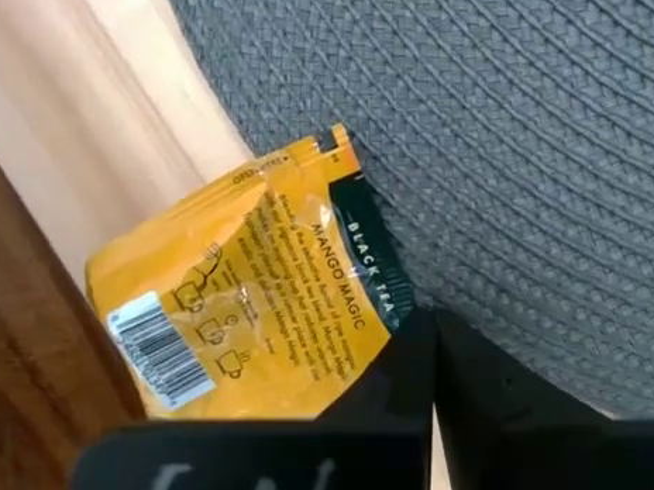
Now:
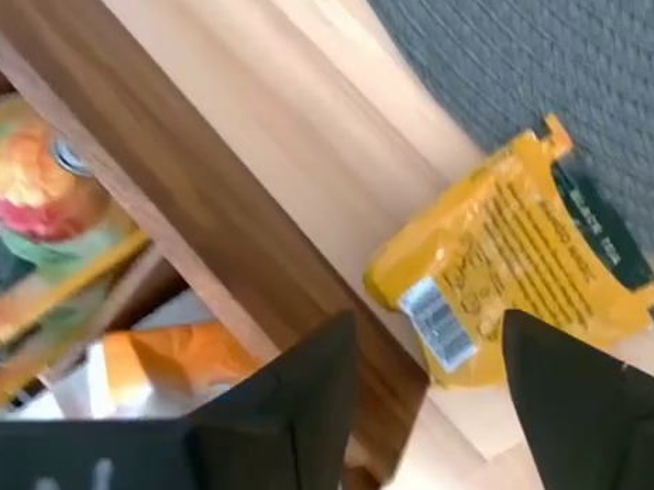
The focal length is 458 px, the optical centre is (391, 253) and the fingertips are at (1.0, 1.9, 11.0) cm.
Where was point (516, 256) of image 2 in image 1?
[277, 284]
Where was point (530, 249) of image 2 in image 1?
[296, 278]
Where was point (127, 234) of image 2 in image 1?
out of view
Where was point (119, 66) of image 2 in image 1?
out of view
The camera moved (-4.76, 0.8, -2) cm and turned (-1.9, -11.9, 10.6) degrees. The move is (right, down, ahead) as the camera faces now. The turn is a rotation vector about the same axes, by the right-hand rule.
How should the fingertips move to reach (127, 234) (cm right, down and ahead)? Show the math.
In image 1: out of view, so can't triangulate
Depth by eye: about 13.1 cm
Right of the camera = (x - centre x) * depth / focal length = (127 - 391) * 13.1 / 458 = -7.6 cm
Down from the camera = (y - centre y) * depth / focal length = (234 - 253) * 13.1 / 458 = -0.5 cm
Offset = (right, down, depth) - fingertips = (-7.6, -0.5, 13.1) - (1.0, 1.9, 11.0) = (-8.6, -2.4, 2.1) cm
If I closed now, would that point be between the fingertips? no
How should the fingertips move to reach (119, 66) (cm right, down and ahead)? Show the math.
In image 1: out of view, so can't triangulate
Depth by eye: about 14.0 cm
Right of the camera = (x - centre x) * depth / focal length = (119 - 391) * 14.0 / 458 = -8.3 cm
Down from the camera = (y - centre y) * depth / focal length = (66 - 253) * 14.0 / 458 = -5.7 cm
Offset = (right, down, depth) - fingertips = (-8.3, -5.7, 14.0) - (1.0, 1.9, 11.0) = (-9.3, -7.6, 3.0) cm
If I closed now, would that point be between the fingertips? no
